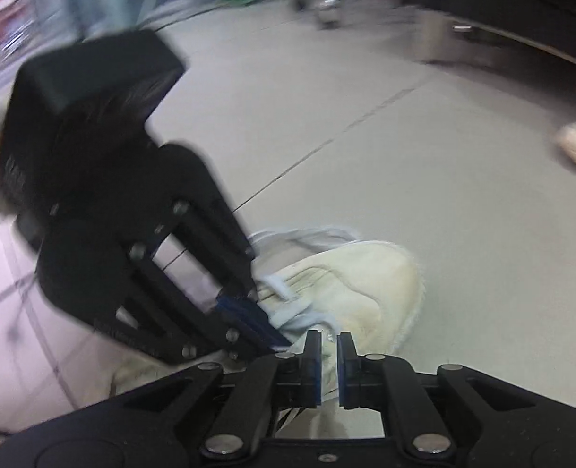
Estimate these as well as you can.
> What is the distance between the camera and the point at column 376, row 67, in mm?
611
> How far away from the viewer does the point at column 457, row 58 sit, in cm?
64.5
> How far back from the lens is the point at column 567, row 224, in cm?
28.5
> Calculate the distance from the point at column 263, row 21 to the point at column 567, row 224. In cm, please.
109.8
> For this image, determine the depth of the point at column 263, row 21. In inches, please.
40.7
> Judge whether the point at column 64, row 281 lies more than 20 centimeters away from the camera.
no
